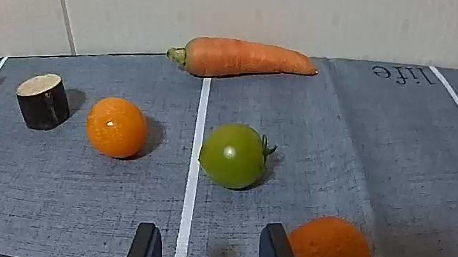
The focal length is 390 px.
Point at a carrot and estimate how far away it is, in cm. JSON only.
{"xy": [247, 56], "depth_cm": 28.4}
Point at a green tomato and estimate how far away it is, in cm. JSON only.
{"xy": [234, 155], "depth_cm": 19.0}
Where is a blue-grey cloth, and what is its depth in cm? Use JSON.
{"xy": [378, 144], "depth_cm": 22.6}
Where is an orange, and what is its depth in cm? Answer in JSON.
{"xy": [330, 256], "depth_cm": 13.1}
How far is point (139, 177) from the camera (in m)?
0.21
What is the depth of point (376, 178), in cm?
20.3
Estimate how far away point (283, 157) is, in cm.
22.2
